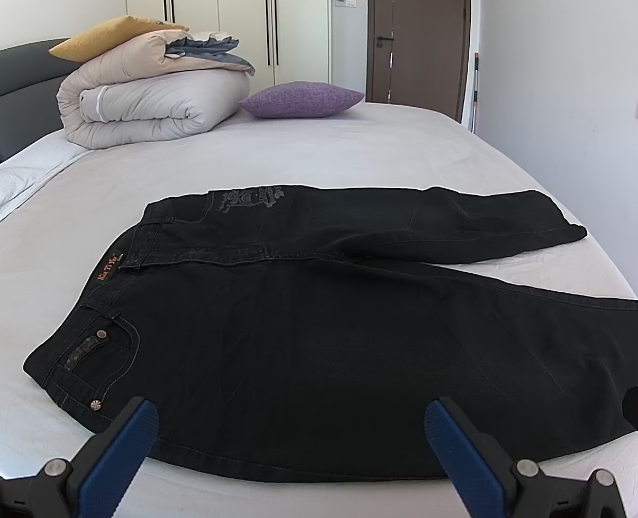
Now find how far the black pants near (317,350) is from pixel (231,344).
7.1 cm

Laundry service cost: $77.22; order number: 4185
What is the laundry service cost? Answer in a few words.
$77.22

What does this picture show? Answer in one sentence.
A pair of black pants lies spread out on a white bed, with folded bedding and pillows behind it and two blue-padded gripper jaws in the foreground.

which of pixel (231,344) and pixel (447,487) does the camera see from farther away
pixel (231,344)

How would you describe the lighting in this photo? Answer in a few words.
Bright and fairly even

Distance of the black pants near (317,350) from the lens?
25.3 cm

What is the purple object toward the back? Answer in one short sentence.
It is a pillow.

